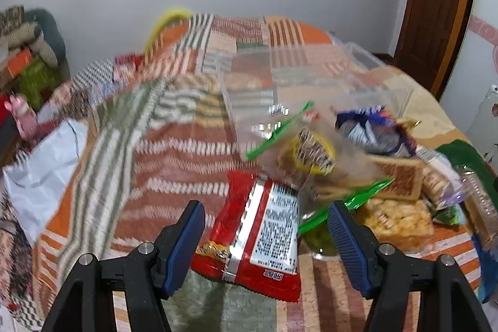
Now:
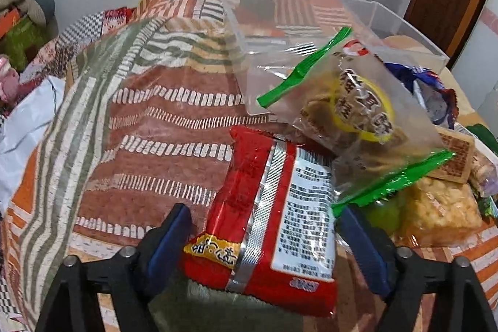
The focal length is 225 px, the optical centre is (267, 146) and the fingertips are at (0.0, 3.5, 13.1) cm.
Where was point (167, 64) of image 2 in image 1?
[177, 120]
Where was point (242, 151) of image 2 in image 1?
[234, 188]
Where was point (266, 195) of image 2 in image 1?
[248, 217]
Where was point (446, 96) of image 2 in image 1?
[397, 130]
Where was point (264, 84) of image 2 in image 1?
[251, 139]
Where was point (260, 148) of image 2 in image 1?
[246, 186]
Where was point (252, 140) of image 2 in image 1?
[241, 181]
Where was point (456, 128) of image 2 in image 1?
[418, 151]
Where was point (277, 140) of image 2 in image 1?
[258, 180]
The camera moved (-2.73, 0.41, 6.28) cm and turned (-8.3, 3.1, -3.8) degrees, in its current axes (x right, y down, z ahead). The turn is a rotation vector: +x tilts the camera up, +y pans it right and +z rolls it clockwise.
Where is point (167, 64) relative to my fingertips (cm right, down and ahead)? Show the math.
Match in image 1: (177, 120)
Lens distortion: too large to triangulate
Depth by eye ≈ 22.7 cm
Right of the camera ≈ -11.4 cm
Down from the camera ≈ -9.4 cm
Offset = (right, down, depth) − fingertips = (-11.4, -9.4, 22.7) − (0.0, 3.5, 13.1) = (-11.4, -12.9, 9.6) cm
Between the fingers? no
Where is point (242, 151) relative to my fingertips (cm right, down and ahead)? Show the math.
Match in image 1: (234, 188)
Lens distortion: small
Corrected for the turn = (234, 188) rotated by (8.3, -3.1, 3.8) degrees = (220, 153)
Shift in x = 220 − 242 = -22 px
Pixels from centre = 220 − 267 = -47 px
Depth = (focal length × move right − pixels from centre × move ahead) ÷ shift = (225 × (-2.73) − (-47) × 6.28) ÷ (-22) = (-614.25 − (-295.16)) ÷ (-22) = -319.09 ÷ (-22) = 14.5 cm
Right of the camera = (x − centre x) × depth ÷ focal length = (242 − 267) × 14.5 ÷ 225 = -1.6 cm
Down from the camera = (y − centre y) × depth ÷ focal length = (151 − 146) × 14.5 ÷ 225 = 0.3 cm
Offset = (right, down, depth) − fingertips = (-1.6, 0.3, 14.5) − (0.0, 3.5, 13.1) = (-1.6, -3.2, 1.4) cm
Between the fingers? no
